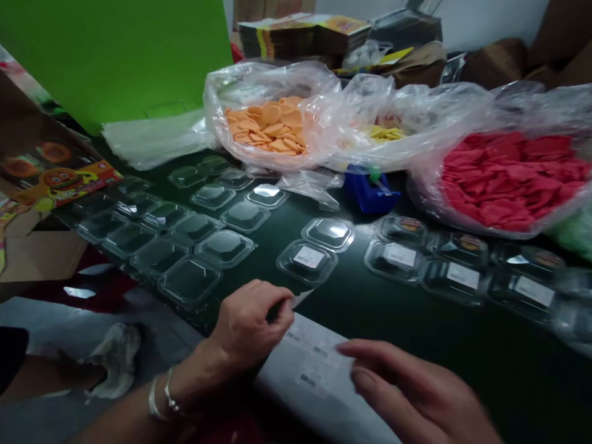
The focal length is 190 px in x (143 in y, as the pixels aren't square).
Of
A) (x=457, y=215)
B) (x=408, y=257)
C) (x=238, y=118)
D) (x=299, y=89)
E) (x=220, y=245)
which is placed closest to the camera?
(x=220, y=245)

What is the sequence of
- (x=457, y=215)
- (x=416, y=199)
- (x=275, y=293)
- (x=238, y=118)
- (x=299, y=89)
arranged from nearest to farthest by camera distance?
(x=275, y=293), (x=457, y=215), (x=416, y=199), (x=238, y=118), (x=299, y=89)

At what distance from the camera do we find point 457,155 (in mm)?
458

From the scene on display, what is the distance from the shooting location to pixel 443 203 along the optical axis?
41.0 centimetres

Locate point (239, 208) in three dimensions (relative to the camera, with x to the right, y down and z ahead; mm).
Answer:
(-116, -35, 381)

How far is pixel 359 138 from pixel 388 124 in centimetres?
24.1

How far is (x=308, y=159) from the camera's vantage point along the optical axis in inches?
17.67

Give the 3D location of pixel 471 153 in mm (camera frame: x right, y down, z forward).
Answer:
(349, -184, 452)

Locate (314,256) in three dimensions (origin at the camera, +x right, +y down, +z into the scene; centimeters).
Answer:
(2.8, 7.3, 31.9)

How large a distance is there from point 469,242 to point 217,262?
1.411 feet

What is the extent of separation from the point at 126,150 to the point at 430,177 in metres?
0.772

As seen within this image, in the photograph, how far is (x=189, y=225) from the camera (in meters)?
0.362

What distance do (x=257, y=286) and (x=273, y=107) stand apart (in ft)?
1.936

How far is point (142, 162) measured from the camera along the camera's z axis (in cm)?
47.3

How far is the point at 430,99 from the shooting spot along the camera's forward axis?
0.434 metres

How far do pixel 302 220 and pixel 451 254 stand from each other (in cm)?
27.3

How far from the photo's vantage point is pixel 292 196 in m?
0.448

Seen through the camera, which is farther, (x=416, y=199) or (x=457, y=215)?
(x=416, y=199)

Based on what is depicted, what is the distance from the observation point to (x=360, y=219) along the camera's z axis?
45.4cm

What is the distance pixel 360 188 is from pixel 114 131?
0.769m

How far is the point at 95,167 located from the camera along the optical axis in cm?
37.0

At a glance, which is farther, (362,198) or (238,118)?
(238,118)

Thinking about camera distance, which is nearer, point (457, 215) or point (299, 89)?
point (457, 215)
